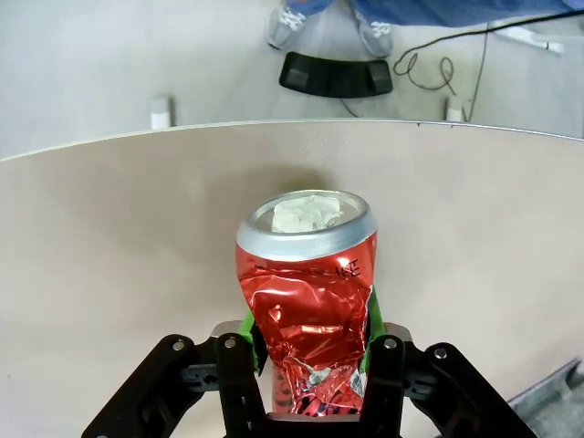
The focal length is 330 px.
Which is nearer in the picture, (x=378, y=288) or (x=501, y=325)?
(x=378, y=288)

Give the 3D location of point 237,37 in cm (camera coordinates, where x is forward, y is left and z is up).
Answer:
(80.8, 15.0, 51.4)

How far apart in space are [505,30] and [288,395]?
4.481ft

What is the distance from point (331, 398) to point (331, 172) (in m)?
0.10

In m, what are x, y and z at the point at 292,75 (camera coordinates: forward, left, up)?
(0.821, -0.002, 0.395)

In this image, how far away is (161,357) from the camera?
0.317ft

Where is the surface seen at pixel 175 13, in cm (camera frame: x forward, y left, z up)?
(74.8, 32.2, 58.4)

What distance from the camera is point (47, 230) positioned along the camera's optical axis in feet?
0.43

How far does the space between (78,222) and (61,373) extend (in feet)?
0.39

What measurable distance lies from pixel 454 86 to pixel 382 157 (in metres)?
1.04

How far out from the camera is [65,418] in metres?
0.18

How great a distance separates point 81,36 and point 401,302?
1.05m

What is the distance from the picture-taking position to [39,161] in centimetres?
11.8

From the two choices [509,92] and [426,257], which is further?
[509,92]

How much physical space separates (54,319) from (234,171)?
137 mm

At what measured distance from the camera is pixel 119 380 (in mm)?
173

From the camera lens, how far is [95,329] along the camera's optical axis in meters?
0.16

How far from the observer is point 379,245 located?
165mm

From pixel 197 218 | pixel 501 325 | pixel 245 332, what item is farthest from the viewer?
pixel 501 325

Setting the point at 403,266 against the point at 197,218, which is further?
the point at 403,266

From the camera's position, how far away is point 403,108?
3.123ft

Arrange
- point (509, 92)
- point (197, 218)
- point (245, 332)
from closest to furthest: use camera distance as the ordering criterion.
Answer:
1. point (245, 332)
2. point (197, 218)
3. point (509, 92)

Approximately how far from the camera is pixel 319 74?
82.3cm
